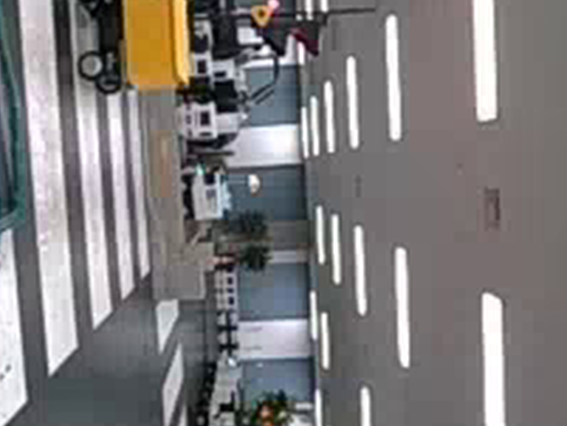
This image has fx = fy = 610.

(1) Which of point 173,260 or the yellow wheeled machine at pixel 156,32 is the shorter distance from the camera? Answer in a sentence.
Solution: The yellow wheeled machine at pixel 156,32 is closest.
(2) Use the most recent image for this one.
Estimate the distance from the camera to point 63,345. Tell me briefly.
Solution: About 10.9 ft from the camera.
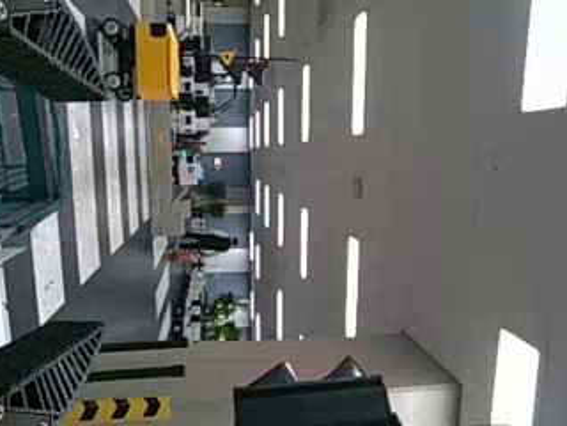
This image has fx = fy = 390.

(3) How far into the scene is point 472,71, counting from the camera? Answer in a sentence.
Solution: Its depth is about 8.1 ft.
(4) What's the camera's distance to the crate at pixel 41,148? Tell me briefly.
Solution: Looks like 1.4 ft.
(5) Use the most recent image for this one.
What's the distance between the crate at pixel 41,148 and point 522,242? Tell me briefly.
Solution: Approximately 7.5 ft.
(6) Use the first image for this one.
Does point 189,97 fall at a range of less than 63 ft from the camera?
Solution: yep
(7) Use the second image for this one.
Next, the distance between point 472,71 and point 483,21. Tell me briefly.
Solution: Somewhere around 0.9 ft.
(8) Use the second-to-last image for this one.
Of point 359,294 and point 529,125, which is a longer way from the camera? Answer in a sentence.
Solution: Point 359,294 is deeper.
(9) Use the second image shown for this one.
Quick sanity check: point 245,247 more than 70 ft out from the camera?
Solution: nope
